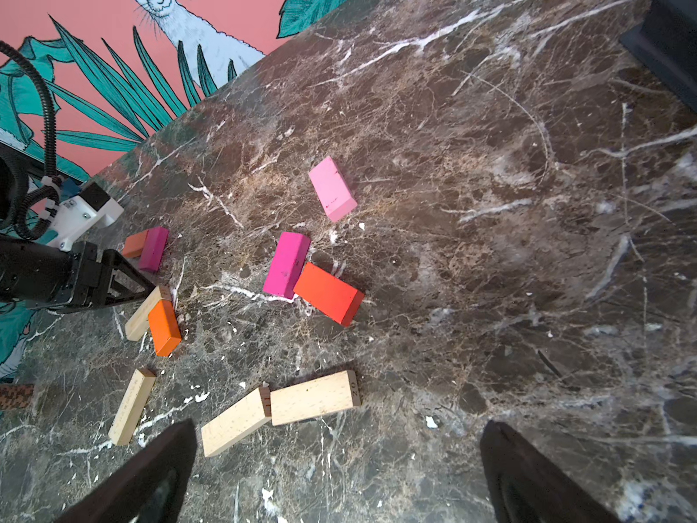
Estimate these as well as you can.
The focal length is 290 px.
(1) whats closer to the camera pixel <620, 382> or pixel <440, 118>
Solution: Pixel <620, 382>
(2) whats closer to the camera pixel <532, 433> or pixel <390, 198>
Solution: Pixel <532, 433>
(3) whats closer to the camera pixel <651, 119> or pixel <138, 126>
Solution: Pixel <651, 119>
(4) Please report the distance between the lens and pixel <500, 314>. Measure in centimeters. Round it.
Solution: 20 cm
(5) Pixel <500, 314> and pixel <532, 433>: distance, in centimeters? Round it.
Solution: 7 cm
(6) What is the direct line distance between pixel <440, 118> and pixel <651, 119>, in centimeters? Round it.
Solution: 14 cm
